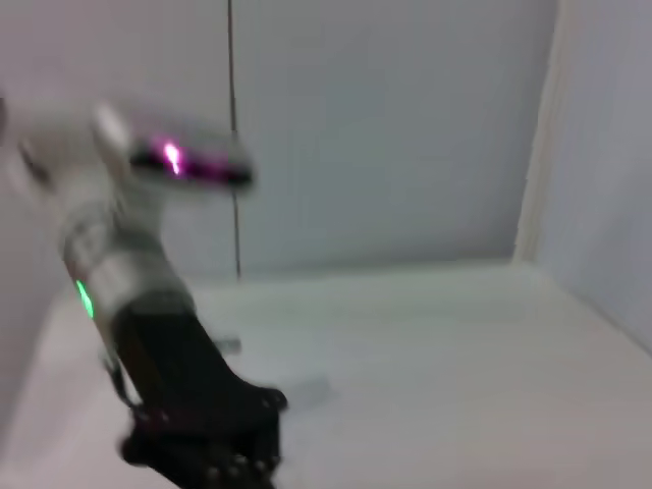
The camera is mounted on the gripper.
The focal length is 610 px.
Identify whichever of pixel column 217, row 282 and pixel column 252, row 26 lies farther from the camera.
Pixel column 217, row 282
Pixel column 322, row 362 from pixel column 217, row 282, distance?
Roughly 19.7 cm
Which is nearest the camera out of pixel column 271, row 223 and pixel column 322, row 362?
Pixel column 322, row 362
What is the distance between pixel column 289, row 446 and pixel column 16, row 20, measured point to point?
Roughly 46.1 cm
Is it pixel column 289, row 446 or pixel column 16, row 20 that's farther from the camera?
Pixel column 16, row 20
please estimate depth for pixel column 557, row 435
Roughly 53.3 cm
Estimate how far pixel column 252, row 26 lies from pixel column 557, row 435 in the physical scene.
Roughly 48.9 cm
